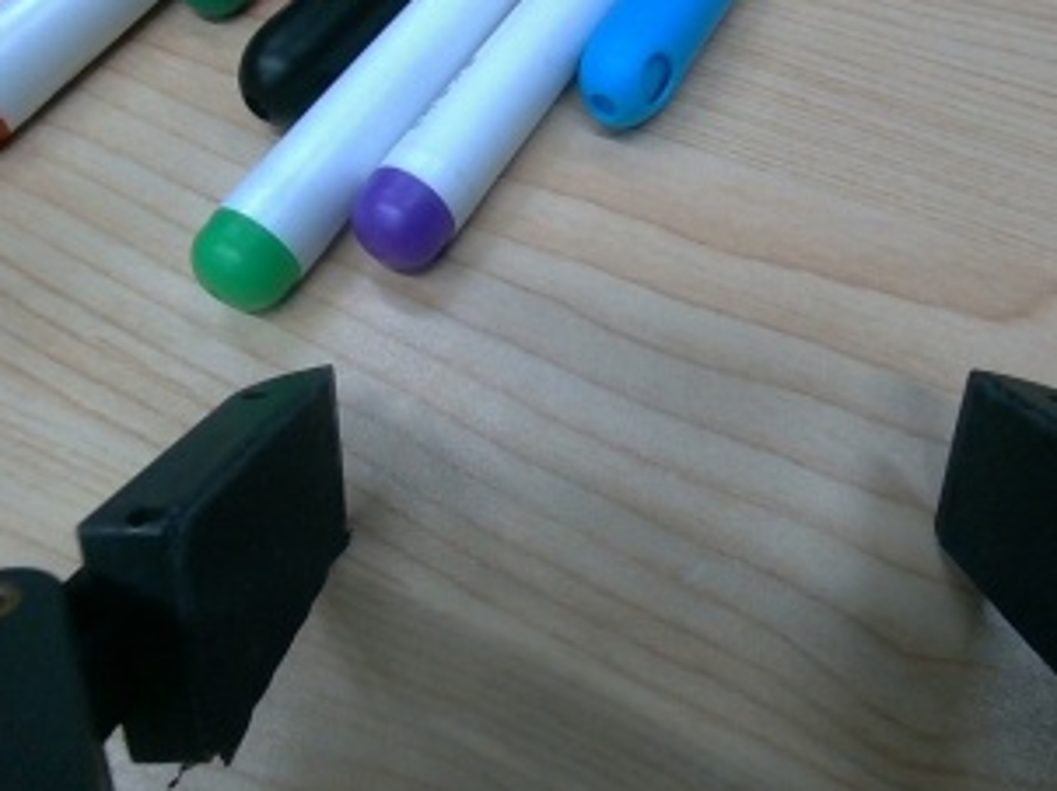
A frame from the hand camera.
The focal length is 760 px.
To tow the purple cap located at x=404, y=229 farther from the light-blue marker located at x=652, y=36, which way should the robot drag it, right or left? left
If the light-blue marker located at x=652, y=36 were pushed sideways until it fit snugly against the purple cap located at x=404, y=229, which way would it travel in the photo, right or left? left
